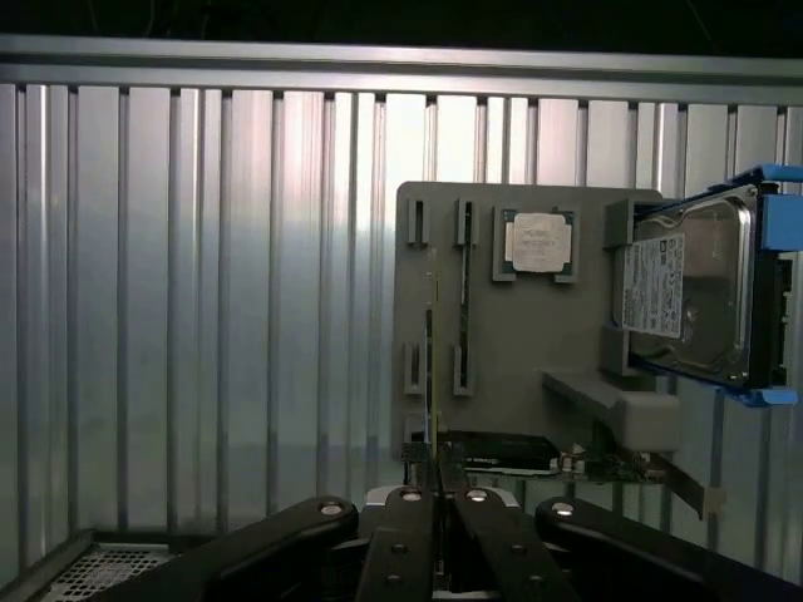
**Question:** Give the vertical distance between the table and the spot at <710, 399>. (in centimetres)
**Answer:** 0.0

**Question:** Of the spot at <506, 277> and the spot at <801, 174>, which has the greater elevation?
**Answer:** spot at <801, 174>

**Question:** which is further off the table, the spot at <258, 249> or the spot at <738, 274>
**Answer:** spot at <738, 274>

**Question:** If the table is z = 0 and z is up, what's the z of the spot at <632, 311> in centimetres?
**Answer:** 4.7

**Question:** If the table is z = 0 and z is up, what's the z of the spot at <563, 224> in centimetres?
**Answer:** 2.2

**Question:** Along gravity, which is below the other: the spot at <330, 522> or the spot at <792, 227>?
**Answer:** spot at <792, 227>

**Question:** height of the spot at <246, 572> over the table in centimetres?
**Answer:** 30.6

